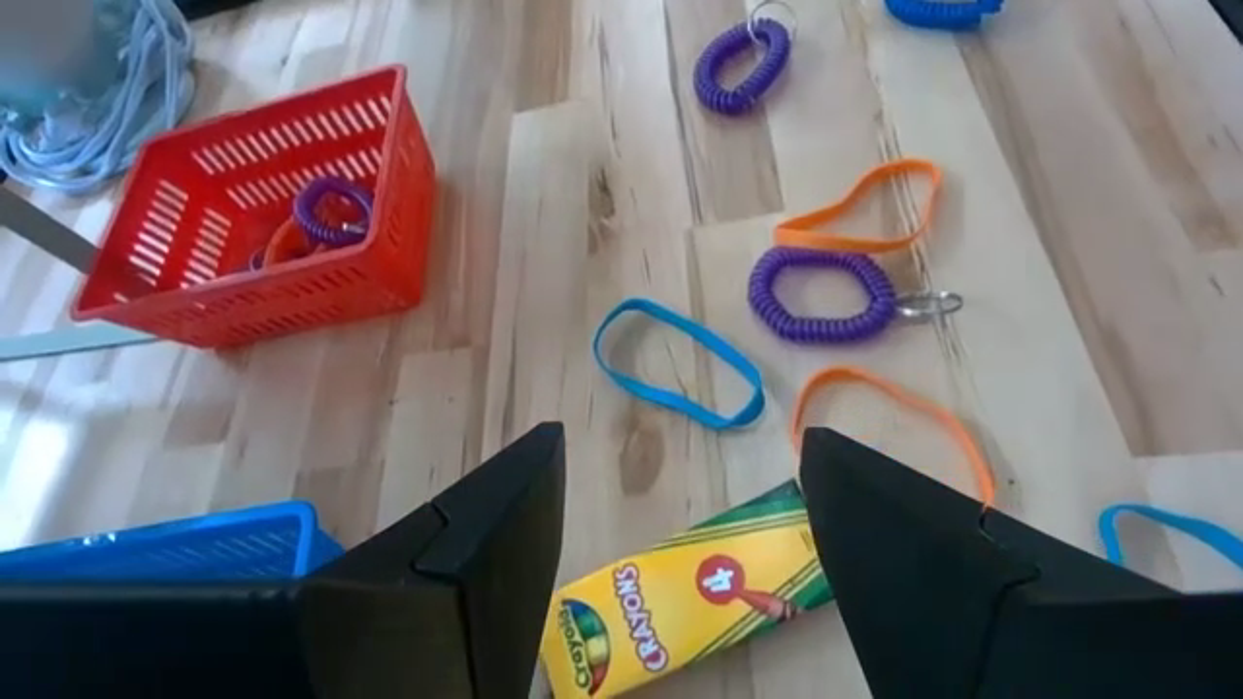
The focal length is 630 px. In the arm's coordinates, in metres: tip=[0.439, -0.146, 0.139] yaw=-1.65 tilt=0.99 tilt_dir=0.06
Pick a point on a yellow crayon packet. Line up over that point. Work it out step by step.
Yellow crayon packet: at (690, 602)
Where the gripper would land: (729, 611)
Gap right in the image ≈ -0.012 m
Gap up in the image ≈ 0.004 m
Image right, in the arm's axes = (cos(yaw), sin(yaw)) = (cos(-1.65), sin(-1.65)) = (-0.079, -0.997)
Image up, in the arm's axes = (-sin(yaw), cos(yaw)) = (0.997, -0.079)
Move = gap right × image right + gap up × image up = -0.012 × (-0.079, -0.997) + 0.004 × (0.997, -0.079) = (0.005, 0.012) m
New position = tip + move = (0.439, -0.146) + (0.005, 0.012) = (0.444, -0.134) m
Length of the move = √(0.005² + 0.012²) = 0.013 m
Lined up before moving (within 0.02 m)? 0.013 < 0.02, so yes
